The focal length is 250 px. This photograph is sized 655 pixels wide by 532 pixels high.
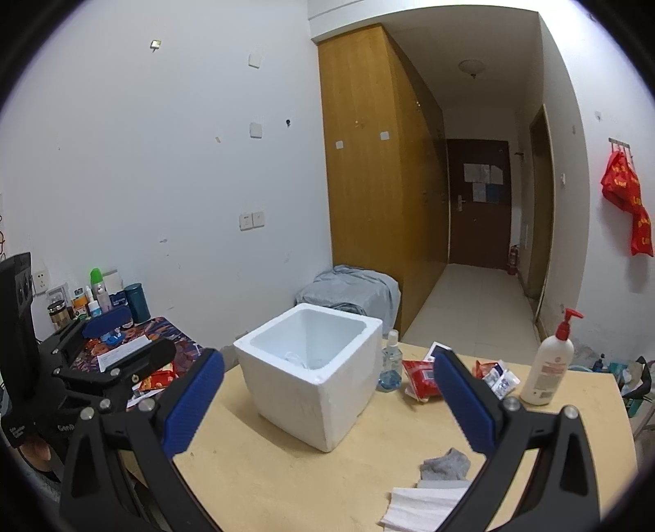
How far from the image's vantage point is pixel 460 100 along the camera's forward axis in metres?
2.572

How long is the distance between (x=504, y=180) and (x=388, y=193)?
2.766 metres

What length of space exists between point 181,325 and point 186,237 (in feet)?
1.343

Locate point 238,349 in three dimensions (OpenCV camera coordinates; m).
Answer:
(-0.138, 0.108, 0.355)

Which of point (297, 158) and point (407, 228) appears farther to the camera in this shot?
point (407, 228)

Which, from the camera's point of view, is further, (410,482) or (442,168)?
(442,168)

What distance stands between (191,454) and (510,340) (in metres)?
2.220

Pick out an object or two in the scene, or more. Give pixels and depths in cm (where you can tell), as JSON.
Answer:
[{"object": "lotion pump bottle", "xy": [549, 368]}, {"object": "cluttered side table", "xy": [184, 339], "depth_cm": 67.3}, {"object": "folded white cloth", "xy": [422, 506]}, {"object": "small clear spray bottle", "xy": [389, 364]}, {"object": "grey sock", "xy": [446, 465], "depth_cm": 25.1}, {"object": "red packet", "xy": [420, 375], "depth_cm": 40.2}]

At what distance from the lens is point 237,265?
1.277m

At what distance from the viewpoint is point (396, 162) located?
1496 millimetres

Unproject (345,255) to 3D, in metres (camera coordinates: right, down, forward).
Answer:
(0.134, -0.183, 1.958)

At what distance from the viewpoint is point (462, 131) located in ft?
9.921

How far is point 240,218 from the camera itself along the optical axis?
125.2 centimetres

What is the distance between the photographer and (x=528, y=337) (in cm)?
161.8

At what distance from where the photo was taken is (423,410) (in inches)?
15.20

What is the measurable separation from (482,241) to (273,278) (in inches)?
134.16

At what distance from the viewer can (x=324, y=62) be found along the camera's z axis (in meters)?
1.474

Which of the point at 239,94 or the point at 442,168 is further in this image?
the point at 442,168
